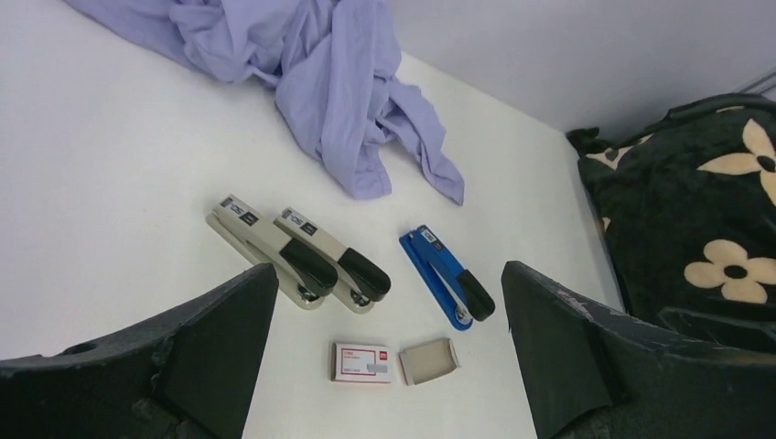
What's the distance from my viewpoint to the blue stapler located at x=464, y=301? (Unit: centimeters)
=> That's 50 cm.
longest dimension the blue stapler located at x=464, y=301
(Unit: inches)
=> I'd put the blue stapler located at x=464, y=301 at 5 in.
